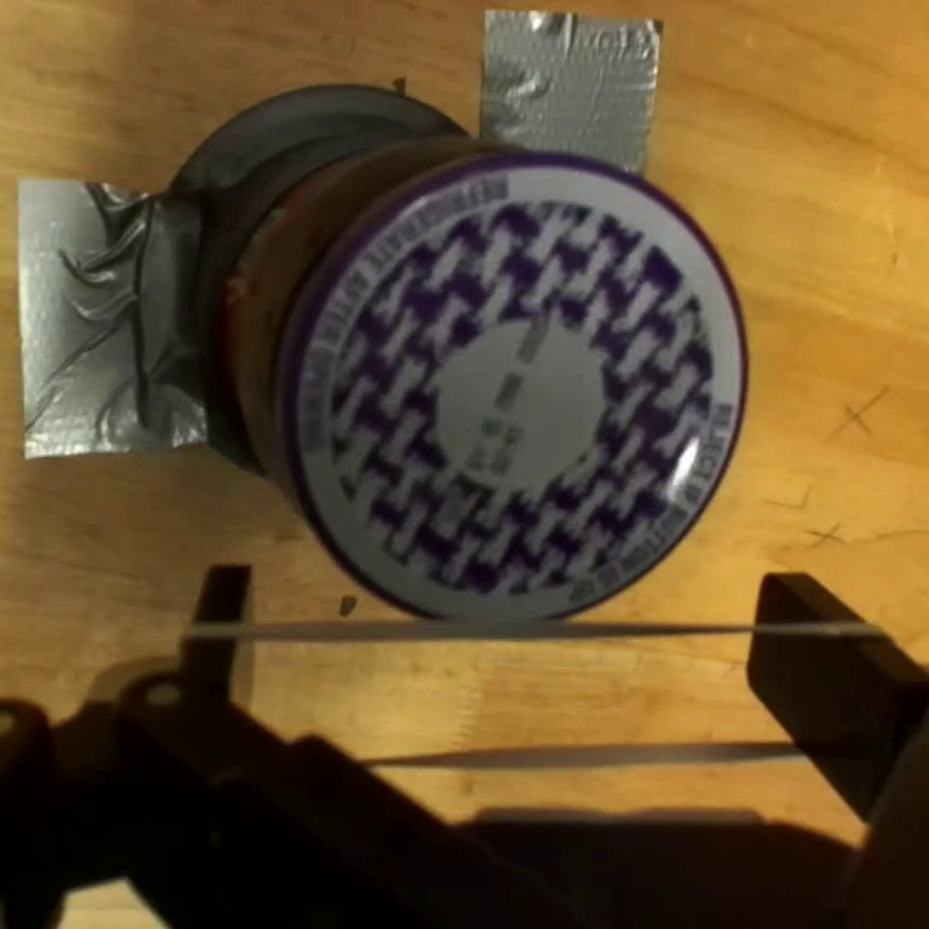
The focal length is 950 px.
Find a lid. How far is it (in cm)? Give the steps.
Location: (515, 356)
Opposite edges: (510, 152), (510, 619)
Size in the image = 619 - 152 = 467 px
Real size ~ 6.5 cm
Depth = focal length * real size / size in the image = 950 * 6.5 / 467 = 13.2 cm
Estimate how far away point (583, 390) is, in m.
0.133
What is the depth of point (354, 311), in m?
0.123
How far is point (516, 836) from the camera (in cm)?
9.4
